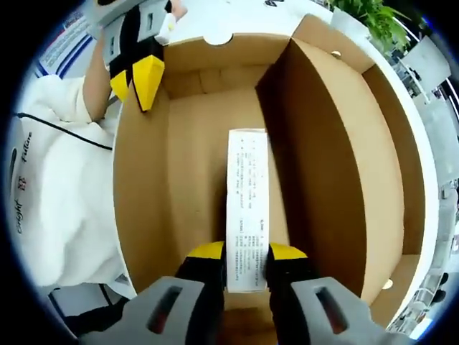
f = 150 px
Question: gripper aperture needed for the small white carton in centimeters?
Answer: 3

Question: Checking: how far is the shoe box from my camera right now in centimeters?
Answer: 11

